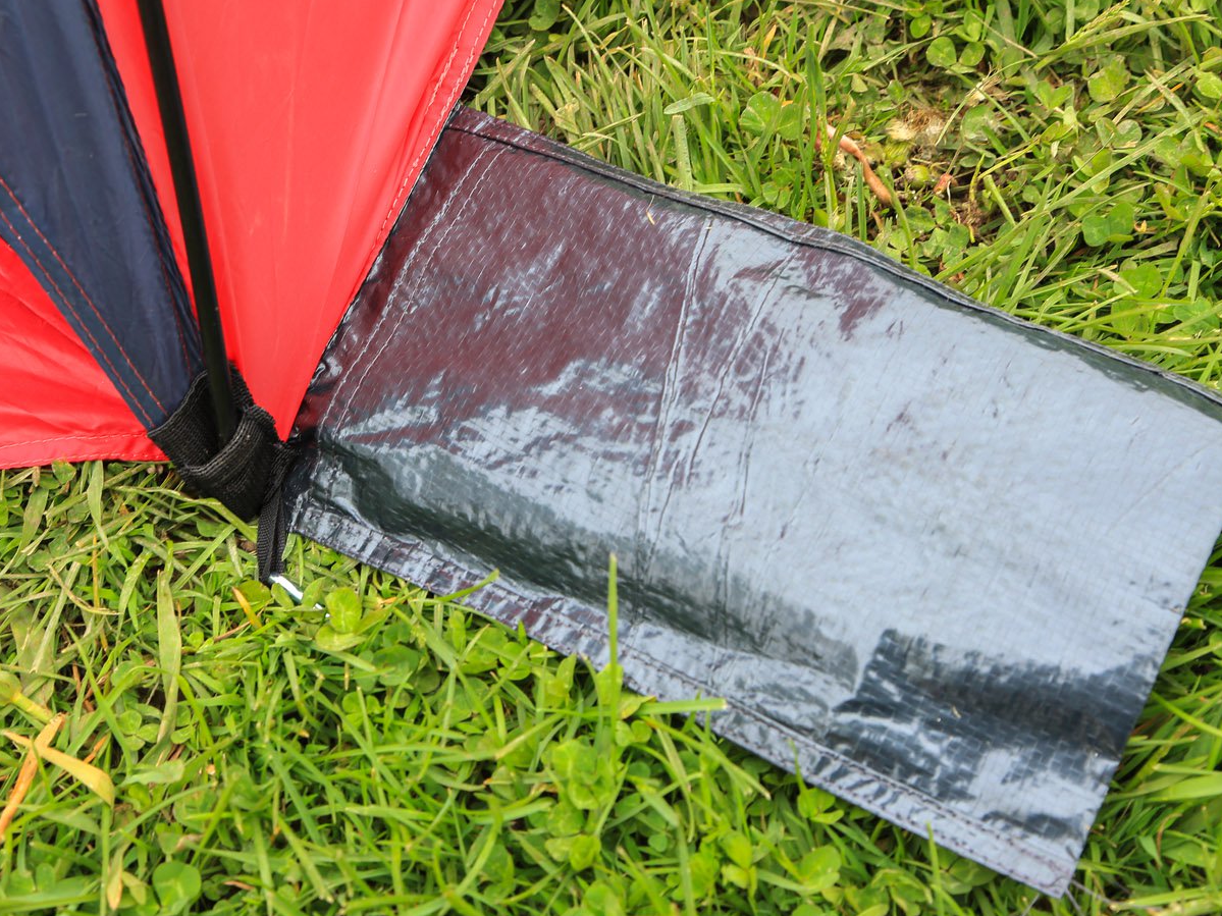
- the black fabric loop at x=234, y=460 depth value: 42 centimetres
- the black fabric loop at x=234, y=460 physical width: 3 centimetres
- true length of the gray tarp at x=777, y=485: 25 centimetres
